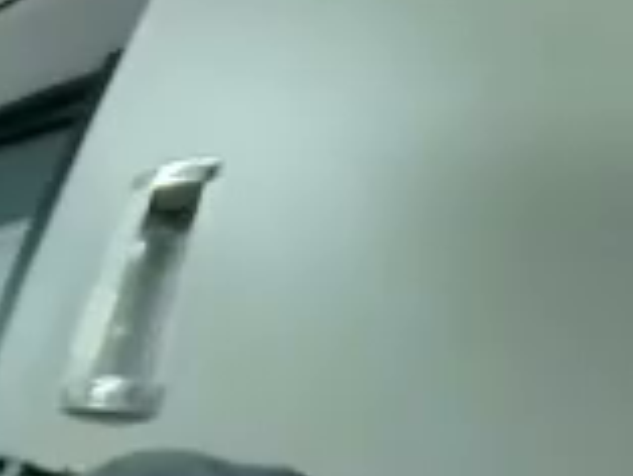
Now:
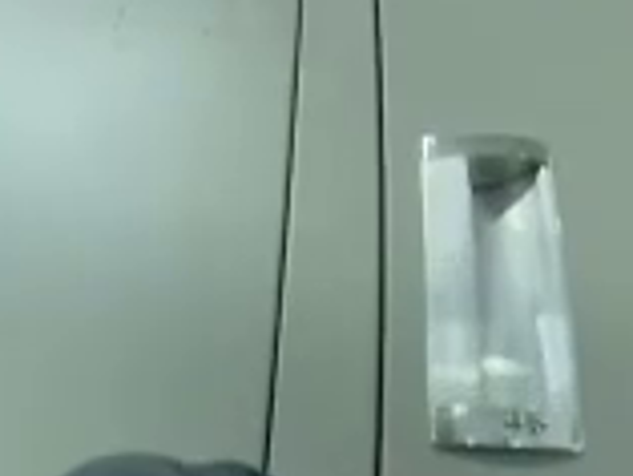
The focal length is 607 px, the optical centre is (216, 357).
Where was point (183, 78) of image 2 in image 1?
out of view
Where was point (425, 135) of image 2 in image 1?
out of view
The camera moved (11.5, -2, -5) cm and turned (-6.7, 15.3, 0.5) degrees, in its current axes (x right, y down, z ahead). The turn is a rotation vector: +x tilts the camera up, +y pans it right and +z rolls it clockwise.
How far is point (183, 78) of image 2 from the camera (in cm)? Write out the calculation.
Match in image 1: out of view, so can't triangulate
Depth by eye ≈ 23.4 cm
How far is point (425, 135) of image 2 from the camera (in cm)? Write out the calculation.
Match in image 1: out of view, so can't triangulate
Depth by eye ≈ 19.9 cm
